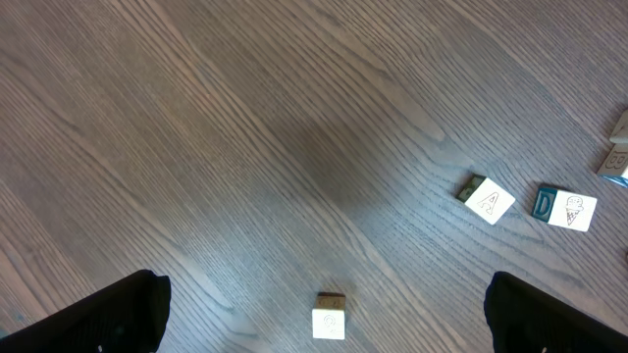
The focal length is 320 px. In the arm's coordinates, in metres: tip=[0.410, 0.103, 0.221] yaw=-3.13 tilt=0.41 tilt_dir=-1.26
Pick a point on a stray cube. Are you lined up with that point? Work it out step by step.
Stray cube: pixel (328, 312)
Going straight down, the gripper lands at: (343, 196)
Offset right in the picture ≈ -0.011 m
Offset up in the picture ≈ -0.107 m
Picture right, in the arm's axes = (cos(yaw), sin(yaw)) = (cos(-3.13), sin(-3.13)) = (-1.000, -0.012)
Picture up, in the arm's axes = (-sin(yaw), cos(yaw)) = (0.012, -1.000)
Move = offset right × picture right + offset up × picture up = -0.011 × (-1.000, -0.012) + (-0.107) × (0.012, -1.000) = (0.010, 0.107) m
Goal = tip + move = (0.410, 0.103) + (0.010, 0.107) = (0.420, 0.210) m
Length of the move = √(0.010² + 0.107²) = 0.107 m
Lined up (within 0.02 m)? 0.107 ≥ 0.02, so no
